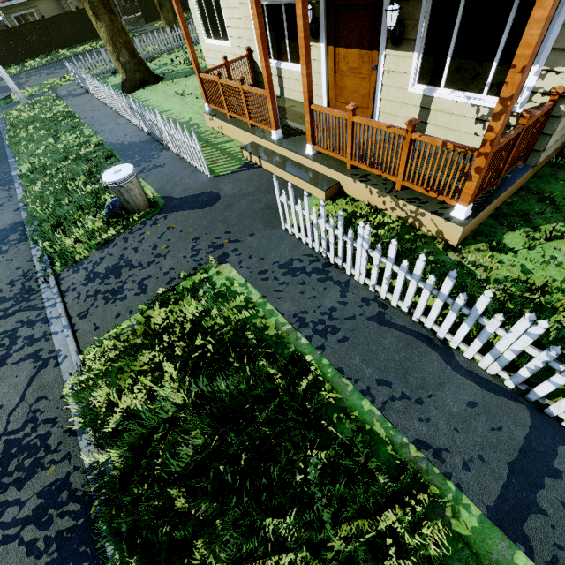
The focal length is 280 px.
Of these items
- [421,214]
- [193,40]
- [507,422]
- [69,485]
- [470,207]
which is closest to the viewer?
[507,422]

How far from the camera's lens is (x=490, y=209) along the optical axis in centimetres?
440

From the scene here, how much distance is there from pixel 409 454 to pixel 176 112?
11.8 meters

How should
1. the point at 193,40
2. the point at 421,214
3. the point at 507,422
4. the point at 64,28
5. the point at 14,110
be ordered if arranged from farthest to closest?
1. the point at 64,28
2. the point at 193,40
3. the point at 14,110
4. the point at 421,214
5. the point at 507,422

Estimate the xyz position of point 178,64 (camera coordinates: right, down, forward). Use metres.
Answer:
(-5.24, -10.99, 14.27)

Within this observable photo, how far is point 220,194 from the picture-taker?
6379 millimetres

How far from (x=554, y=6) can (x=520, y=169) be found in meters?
2.70

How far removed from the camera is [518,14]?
3838mm

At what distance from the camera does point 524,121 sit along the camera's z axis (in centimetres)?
367

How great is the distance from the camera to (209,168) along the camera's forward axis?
7234 mm

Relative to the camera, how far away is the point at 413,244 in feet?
14.8

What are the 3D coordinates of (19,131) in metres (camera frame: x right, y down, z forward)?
(-11.00, -6.30, 11.83)

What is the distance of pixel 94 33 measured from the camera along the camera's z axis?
25.9 meters

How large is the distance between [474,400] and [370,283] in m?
1.80

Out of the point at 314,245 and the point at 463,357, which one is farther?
the point at 314,245

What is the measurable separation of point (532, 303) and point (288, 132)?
581 centimetres

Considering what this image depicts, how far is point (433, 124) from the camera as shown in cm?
546

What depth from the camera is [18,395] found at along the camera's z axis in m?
4.08

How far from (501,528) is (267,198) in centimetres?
571

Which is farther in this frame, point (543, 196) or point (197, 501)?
point (543, 196)

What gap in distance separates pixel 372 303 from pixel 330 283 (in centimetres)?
69

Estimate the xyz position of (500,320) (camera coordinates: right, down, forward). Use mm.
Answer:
(2070, 355, 2676)

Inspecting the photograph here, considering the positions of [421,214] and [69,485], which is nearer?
[69,485]
